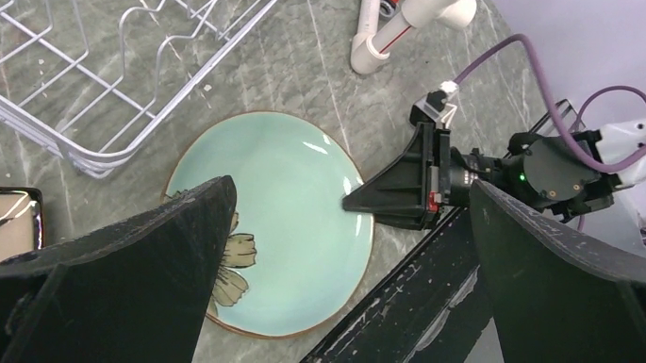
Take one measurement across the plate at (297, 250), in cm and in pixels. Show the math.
True size ≈ 20.6 cm
Edge pixels: (237, 115), (313, 326)
Size in pixels = sqrt((313 - 237)^2 + (326 - 115)^2) = 224 px
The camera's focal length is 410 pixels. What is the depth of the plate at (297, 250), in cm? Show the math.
Distance = focal length * true size / size in pixels = 410 * 20.6 / 224 = 37.7 cm
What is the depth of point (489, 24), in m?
0.736
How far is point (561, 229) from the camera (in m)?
0.097
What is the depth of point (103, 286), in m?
0.076
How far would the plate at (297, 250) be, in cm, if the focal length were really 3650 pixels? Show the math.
Distance = focal length * true size / size in pixels = 3650 * 20.6 / 224 = 335.7 cm
